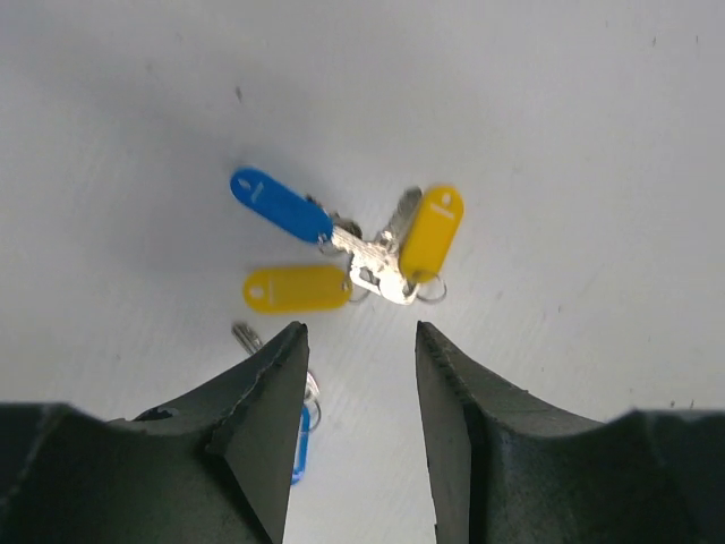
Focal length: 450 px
Under 20 cm from my fingertips to the yellow-tagged key near (438, 215)? Yes or no?
Answer:
yes
What's the approach distance from the fingertips to the blue-tagged key near (255, 189)? Roughly is fine. Reply in plain English.
Answer:
Looks like 6 cm.
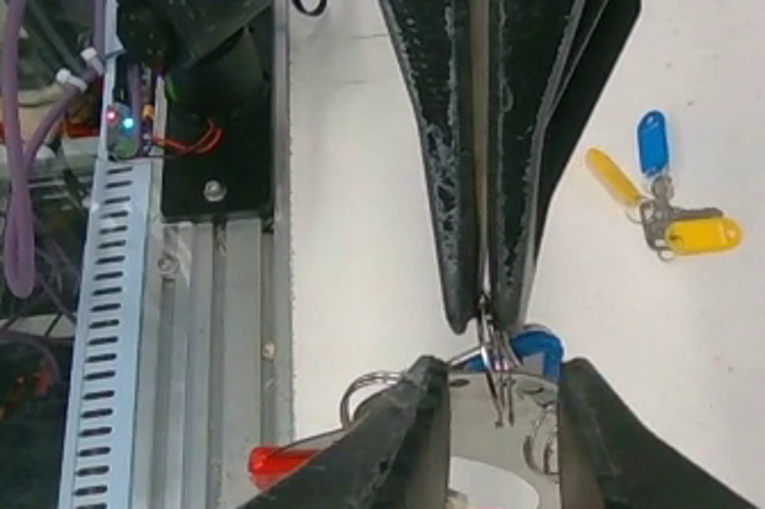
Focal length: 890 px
Under 80 cm from my fingertips to the blue-tagged key near (654, 149)? Yes or no?
Answer:
yes
What's the approach distance from the fingertips to the yellow-tagged key near (688, 236)? Roughly is fine. Reply in plain English.
Answer:
Looks like 29 cm.
